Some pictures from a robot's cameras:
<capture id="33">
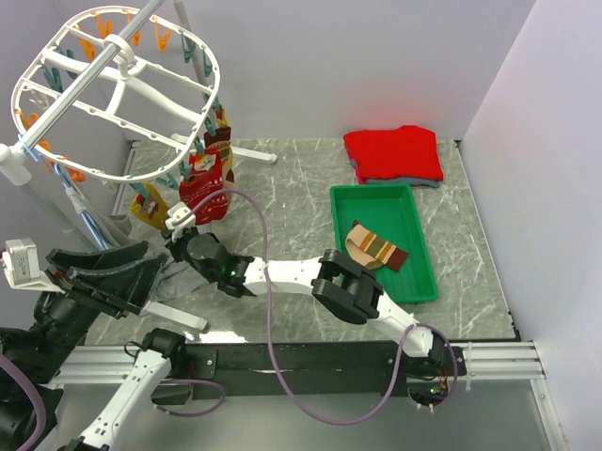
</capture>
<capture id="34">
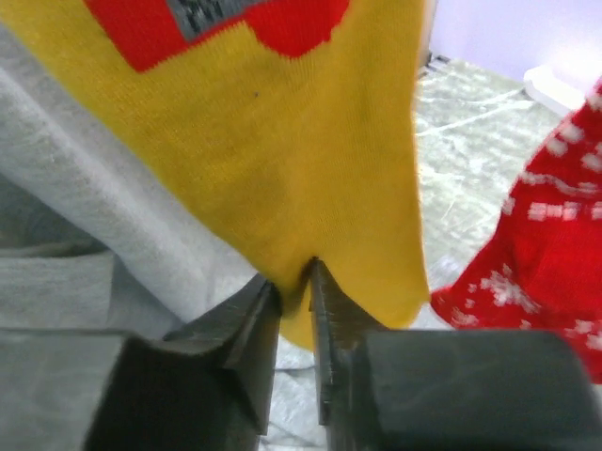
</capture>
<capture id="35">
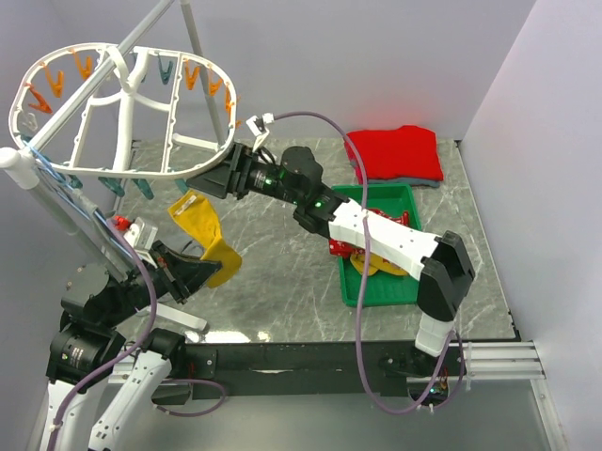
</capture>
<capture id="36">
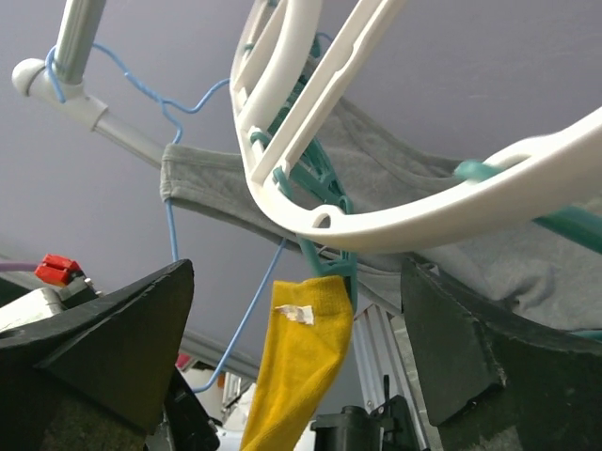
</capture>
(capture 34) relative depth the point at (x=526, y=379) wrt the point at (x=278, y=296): -9.1 centimeters.
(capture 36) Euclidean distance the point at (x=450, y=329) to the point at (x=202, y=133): 51.0 centimeters.
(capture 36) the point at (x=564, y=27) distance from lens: 47.1 centimeters.
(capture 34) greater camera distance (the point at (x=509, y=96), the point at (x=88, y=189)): The point at (x=509, y=96).
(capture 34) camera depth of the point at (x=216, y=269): 24.5 centimeters.
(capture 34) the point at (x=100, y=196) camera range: 14.0 centimeters.
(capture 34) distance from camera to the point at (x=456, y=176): 40.1 centimeters.
